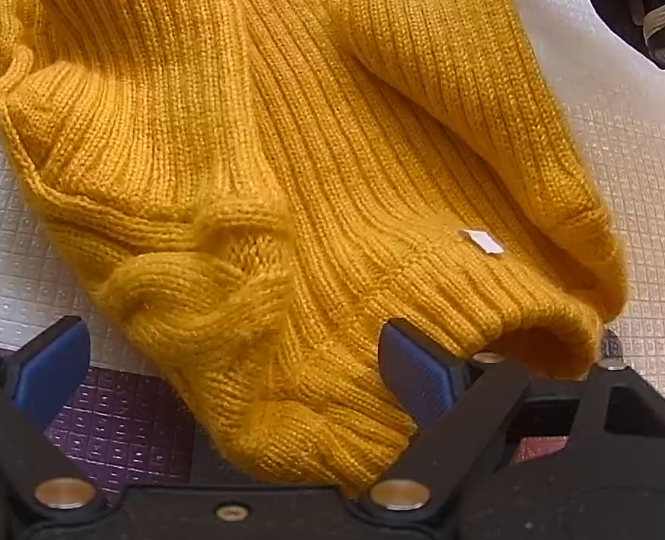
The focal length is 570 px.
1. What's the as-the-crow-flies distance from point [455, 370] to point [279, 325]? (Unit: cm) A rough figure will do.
about 6 cm
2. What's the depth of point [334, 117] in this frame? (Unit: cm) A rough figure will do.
about 23 cm
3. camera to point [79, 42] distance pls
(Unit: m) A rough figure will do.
about 0.20 m
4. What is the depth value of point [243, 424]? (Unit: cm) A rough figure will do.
about 15 cm
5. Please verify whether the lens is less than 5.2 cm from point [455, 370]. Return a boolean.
false
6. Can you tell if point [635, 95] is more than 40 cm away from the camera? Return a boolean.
false
